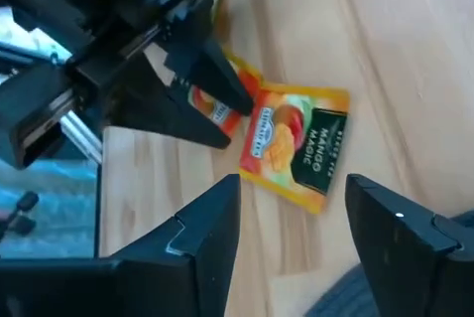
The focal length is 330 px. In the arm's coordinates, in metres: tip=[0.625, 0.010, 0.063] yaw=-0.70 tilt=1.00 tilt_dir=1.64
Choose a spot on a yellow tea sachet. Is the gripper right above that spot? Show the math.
Yellow tea sachet: pixel (294, 141)
Going straight down, the gripper lands at: (385, 204)
Error right in the picture: about -0.052 m
Error up in the picture: about 0.040 m
Picture right, in the arm's axes = (cos(yaw), sin(yaw)) = (cos(-0.70), sin(-0.70)) = (0.765, -0.644)
Picture up, in the arm's axes = (-sin(yaw), cos(yaw)) = (0.644, 0.765)
Move = error right * picture right + error up * picture up = -0.052 * (0.765, -0.644) + 0.040 * (0.644, 0.765) = (-0.014, 0.064) m
New position = tip + move = (0.625, 0.010) + (-0.014, 0.064) = (0.611, 0.074) m
Length of the move = sqrt((-0.014)^2 + 0.064^2) = 0.066 m
Lined up (within 0.02 m)? 0.066 >= 0.02, so no
